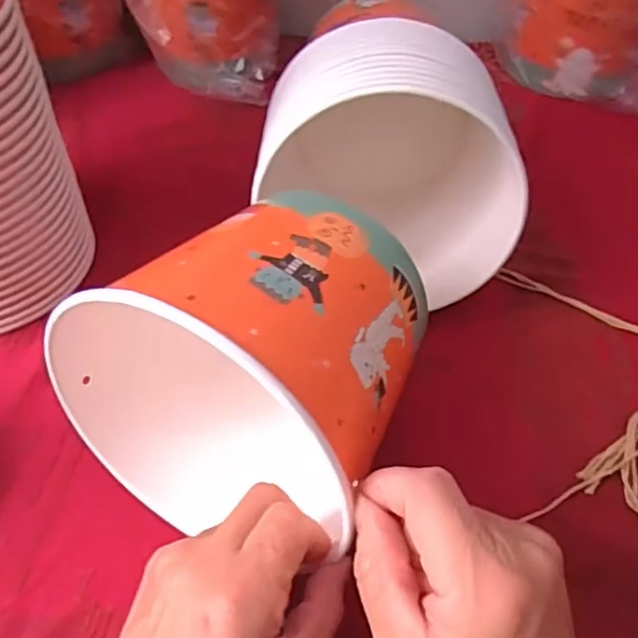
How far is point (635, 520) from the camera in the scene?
34.9cm

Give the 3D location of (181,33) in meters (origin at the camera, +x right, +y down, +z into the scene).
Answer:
(-0.135, -0.281, 0.610)

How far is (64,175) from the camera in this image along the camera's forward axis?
45.7 cm

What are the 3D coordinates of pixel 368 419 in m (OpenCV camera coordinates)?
(0.022, 0.044, 0.271)

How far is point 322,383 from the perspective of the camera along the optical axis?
245 mm

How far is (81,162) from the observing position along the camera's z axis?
1.769ft

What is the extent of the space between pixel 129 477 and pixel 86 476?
4.0cm

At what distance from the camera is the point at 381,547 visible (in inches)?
9.17

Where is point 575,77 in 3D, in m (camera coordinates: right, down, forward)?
(0.264, -0.249, 0.639)

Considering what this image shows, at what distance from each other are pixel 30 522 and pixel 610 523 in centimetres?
32.4

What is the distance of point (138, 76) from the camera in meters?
0.67

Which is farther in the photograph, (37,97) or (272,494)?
(37,97)

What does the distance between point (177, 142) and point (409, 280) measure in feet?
1.27

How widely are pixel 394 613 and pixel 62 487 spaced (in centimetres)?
22.0

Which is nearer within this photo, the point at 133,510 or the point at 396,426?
the point at 133,510

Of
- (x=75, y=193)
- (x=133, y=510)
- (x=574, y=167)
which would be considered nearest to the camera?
(x=133, y=510)

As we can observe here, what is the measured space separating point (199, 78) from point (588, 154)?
1.291 feet

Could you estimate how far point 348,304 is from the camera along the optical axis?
0.28m

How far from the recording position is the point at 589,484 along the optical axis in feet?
1.19

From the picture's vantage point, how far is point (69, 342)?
31.7 centimetres

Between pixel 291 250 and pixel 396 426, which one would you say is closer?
pixel 291 250

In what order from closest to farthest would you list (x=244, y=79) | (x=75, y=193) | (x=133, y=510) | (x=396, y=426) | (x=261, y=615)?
(x=261, y=615) → (x=133, y=510) → (x=396, y=426) → (x=75, y=193) → (x=244, y=79)

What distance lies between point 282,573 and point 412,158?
343mm
